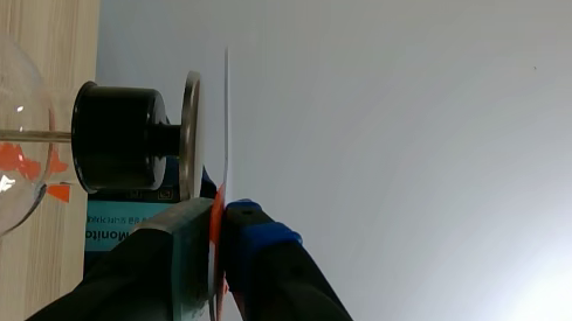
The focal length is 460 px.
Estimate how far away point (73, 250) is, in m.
0.479
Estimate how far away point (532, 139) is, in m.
1.088
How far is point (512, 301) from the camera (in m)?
1.380
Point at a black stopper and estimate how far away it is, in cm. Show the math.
Pixel: (122, 137)
Edges: (71, 137), (179, 137)
Size in the image = 179 - 71 = 108 px
True size: about 3.5 cm
Distance = focal length * true size / size in the image = 460 * 3.5 / 108 = 14.9 cm
